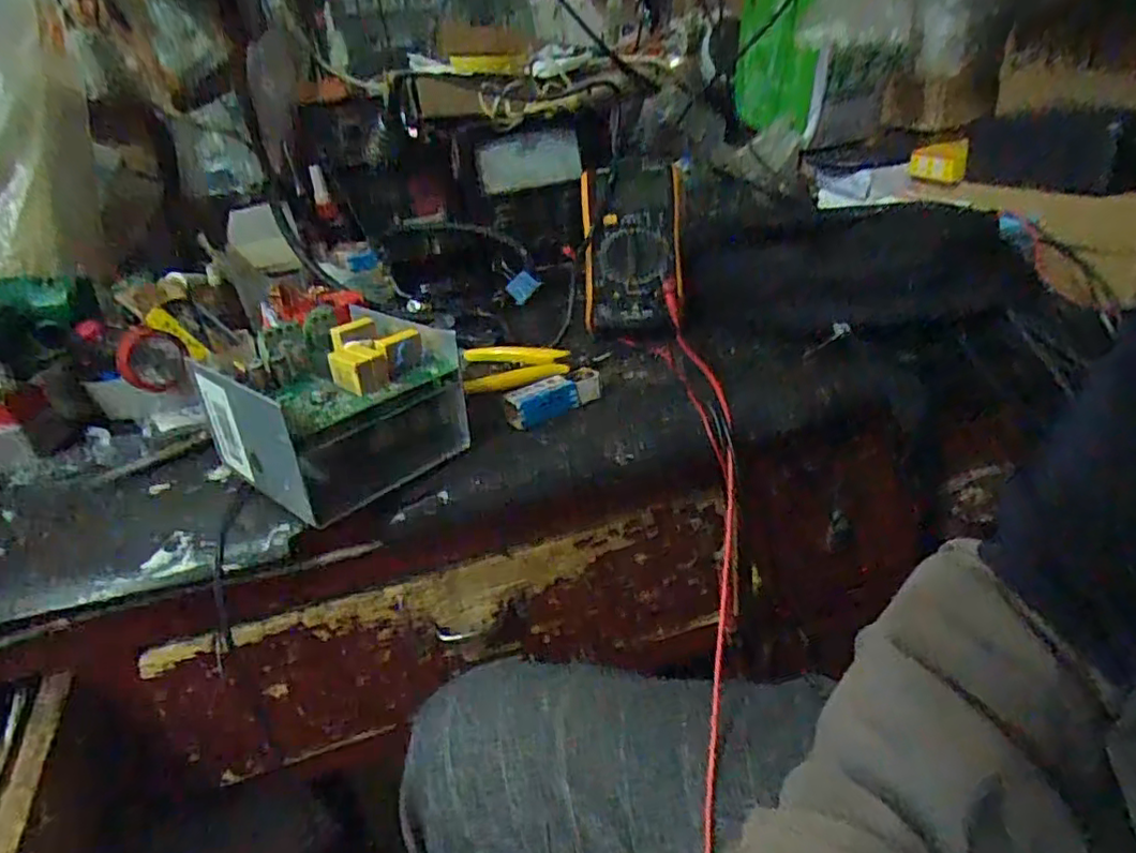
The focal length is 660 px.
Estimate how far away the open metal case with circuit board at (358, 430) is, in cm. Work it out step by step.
Edges: (218, 457), (461, 374)
Actual span: about 15.2 cm
Span in the image = sqrt((461 - 218)^2 + (457 - 374)^2) = 257 px
Depth = focal length * actual span / span in the image = 660 * 15.2 / 257 = 39.0 cm
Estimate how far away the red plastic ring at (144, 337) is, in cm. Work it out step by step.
Edges: (115, 355), (185, 355)
Actual span: about 5.2 cm
Span in the image = 185 - 115 = 70 px
Depth = focal length * actual span / span in the image = 660 * 5.2 / 70 = 49.0 cm
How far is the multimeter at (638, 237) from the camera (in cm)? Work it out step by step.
Edges: (630, 162), (636, 334)
Actual span: about 14.5 cm
Span in the image = sqrt((636 - 630)^2 + (334 - 162)^2) = 172 px
Depth = focal length * actual span / span in the image = 660 * 14.5 / 172 = 55.6 cm
